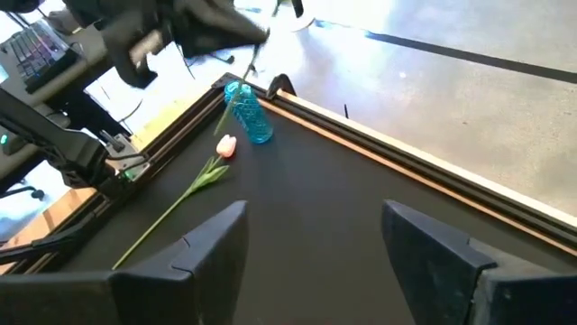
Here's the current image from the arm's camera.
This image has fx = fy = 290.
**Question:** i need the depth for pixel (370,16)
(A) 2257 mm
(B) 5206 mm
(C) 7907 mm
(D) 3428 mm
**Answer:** A

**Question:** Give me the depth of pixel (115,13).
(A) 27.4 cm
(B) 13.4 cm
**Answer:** A

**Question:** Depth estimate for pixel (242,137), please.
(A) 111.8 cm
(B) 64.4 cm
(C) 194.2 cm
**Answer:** B

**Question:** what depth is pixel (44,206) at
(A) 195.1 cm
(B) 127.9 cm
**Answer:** A

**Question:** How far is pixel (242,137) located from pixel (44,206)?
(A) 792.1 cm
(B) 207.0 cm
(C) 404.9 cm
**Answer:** B

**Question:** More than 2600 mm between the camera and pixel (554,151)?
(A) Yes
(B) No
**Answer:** B

